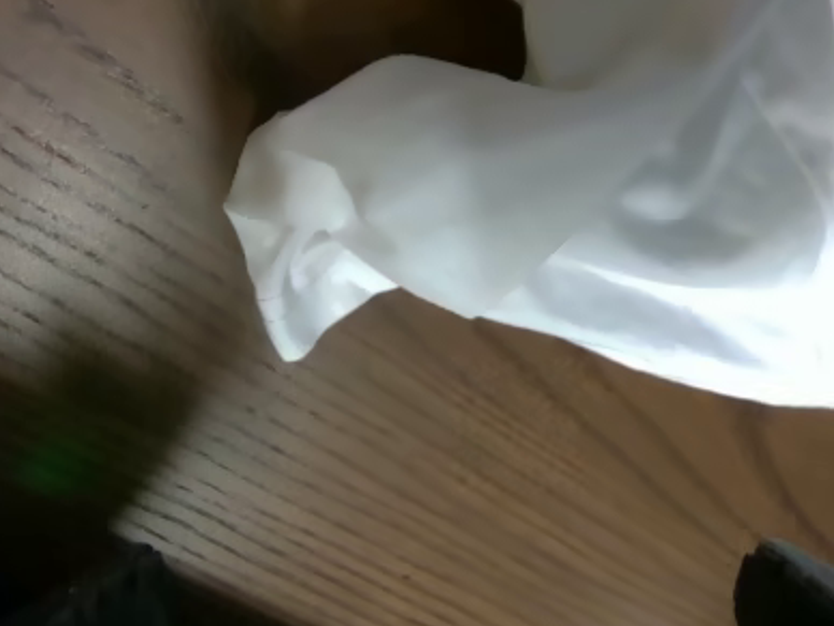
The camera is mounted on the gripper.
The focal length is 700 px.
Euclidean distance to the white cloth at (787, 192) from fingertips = 10.8 centimetres
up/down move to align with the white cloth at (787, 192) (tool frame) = up: 3.4 centimetres
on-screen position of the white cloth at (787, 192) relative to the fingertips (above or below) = above
